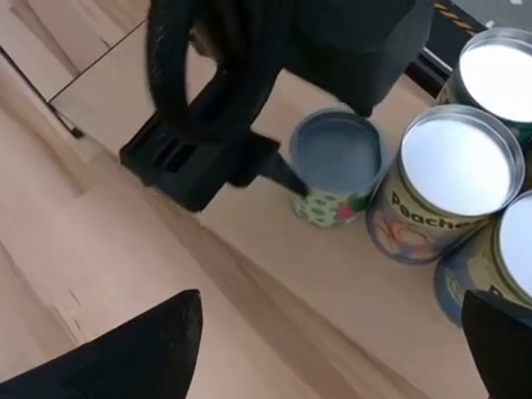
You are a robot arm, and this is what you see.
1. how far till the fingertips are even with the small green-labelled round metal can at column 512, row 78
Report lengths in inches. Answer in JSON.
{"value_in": 6.9}
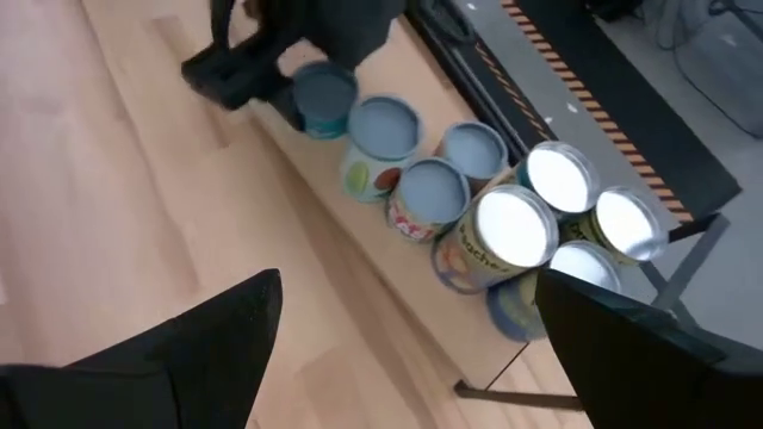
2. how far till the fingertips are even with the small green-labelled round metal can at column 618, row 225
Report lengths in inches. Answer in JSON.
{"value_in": 8.1}
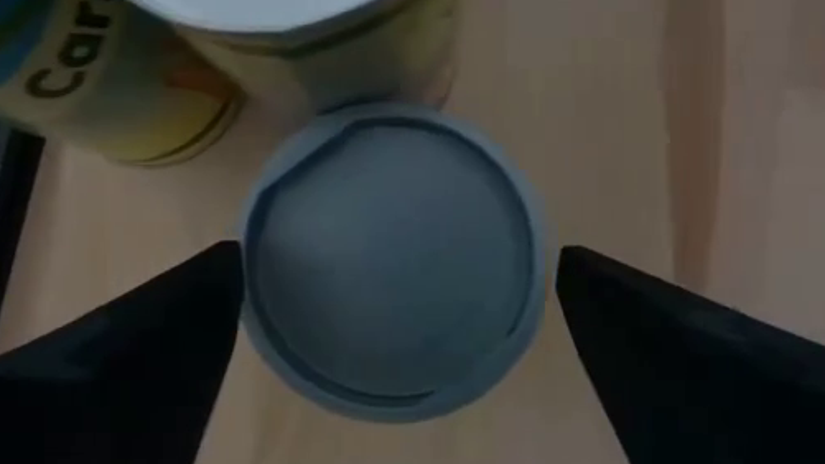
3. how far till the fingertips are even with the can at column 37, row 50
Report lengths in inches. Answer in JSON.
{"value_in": 0.3}
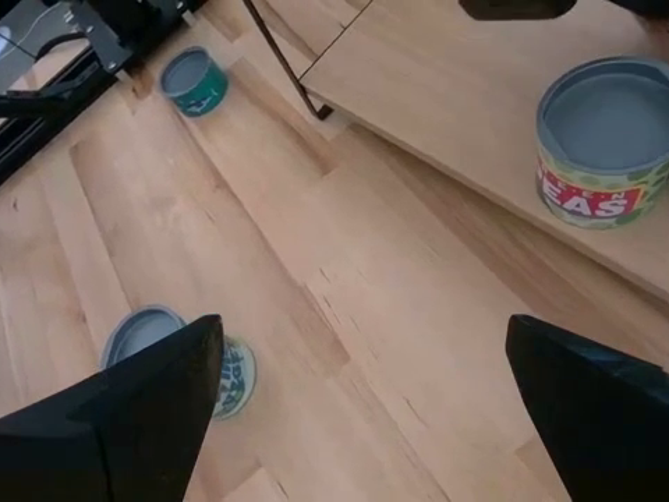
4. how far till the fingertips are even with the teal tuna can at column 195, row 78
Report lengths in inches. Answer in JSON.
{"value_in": 15.4}
